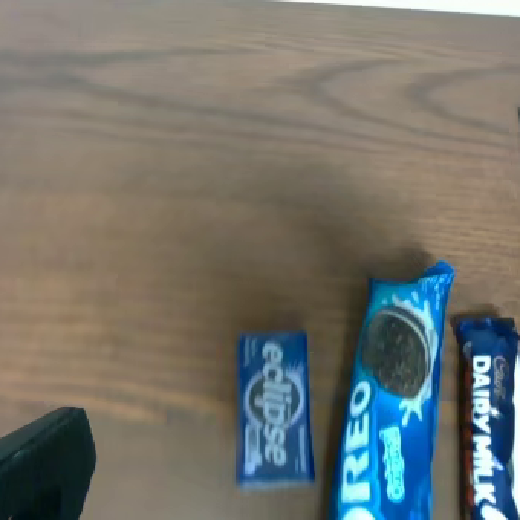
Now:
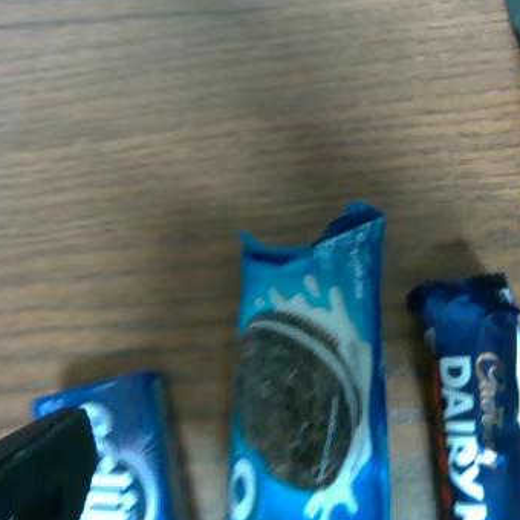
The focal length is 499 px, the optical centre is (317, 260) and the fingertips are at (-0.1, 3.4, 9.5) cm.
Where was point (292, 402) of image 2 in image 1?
[397, 353]
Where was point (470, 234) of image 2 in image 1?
[494, 301]
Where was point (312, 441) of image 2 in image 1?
[407, 373]
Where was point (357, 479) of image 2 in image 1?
[423, 404]
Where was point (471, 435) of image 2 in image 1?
[487, 398]
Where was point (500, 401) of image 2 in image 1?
[505, 384]
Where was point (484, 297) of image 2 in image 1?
[501, 329]
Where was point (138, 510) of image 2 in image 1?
[292, 404]
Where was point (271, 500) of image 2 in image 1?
[379, 400]
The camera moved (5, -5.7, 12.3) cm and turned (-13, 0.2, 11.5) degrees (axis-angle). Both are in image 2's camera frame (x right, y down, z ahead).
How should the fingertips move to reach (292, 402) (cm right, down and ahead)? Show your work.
In image 1: (397, 353)
Lens distortion: small
With the camera's turn undone = (397, 353) rotated by (13, -0.2, -11.5) degrees = (400, 222)
Parallax in y = 222 - 402 = -180 px
Pixels from centre = 222 - 260 = -38 px
Depth = (focal length * move down - pixels from centre * move ahead) / parallax = (499 * (-5.7) - (-38) * 12.3) / (-180) = (-2844.3 - (-467.4)) / (-180) = -2376.9 / (-180) = 13.2 cm
Right of the camera = (x - centre x) * depth / focal length = (292 - 317) * 13.2 / 499 = -0.7 cm
Down from the camera = (y - centre y) * depth / focal length = (402 - 260) * 13.2 / 499 = 3.8 cm
From the fingertips = (right, down, depth) - fingertips = (-0.7, 3.8, 13.2) - (-0.1, 3.4, 9.5) = (-0.6, 0.4, 3.7) cm
Would the fingertips close on that exact spot? no
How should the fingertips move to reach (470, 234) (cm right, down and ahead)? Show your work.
In image 1: (494, 301)
Lens distortion: small
With the camera's turn undone = (494, 301) rotated by (13, -0.2, -11.5) degrees = (488, 151)
Parallax in y = 151 - 234 = -83 px
Pixels from centre = 151 - 260 = -109 px
Depth = (focal length * move down - pixels from centre * move ahead) / parallax = (499 * (-5.7) - (-109) * 12.3) / (-83) = (-2844.3 - (-1340.7)) / (-83) = -1503.6 / (-83) = 18.1 cm
Right of the camera = (x - centre x) * depth / focal length = (470 - 317) * 18.1 / 499 = 5.5 cm
Down from the camera = (y - centre y) * depth / focal length = (234 - 260) * 18.1 / 499 = -0.9 cm
From the fingertips = (right, down, depth) - fingertips = (5.5, -0.9, 18.1) - (-0.1, 3.4, 9.5) = (5.6, -4.3, 8.6) cm
Would the fingertips close on that exact spot? no
